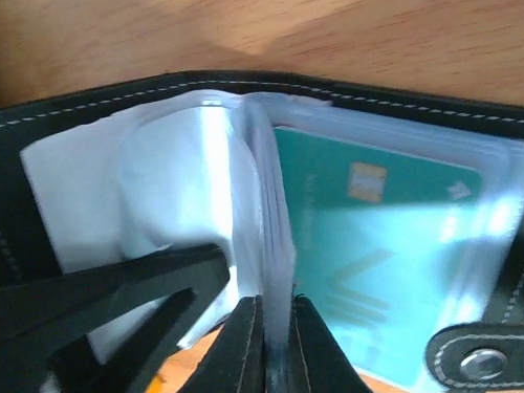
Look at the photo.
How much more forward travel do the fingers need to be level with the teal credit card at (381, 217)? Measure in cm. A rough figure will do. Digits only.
2

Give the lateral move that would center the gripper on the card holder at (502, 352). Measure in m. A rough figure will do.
right: 0.05

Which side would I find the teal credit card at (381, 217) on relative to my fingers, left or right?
right

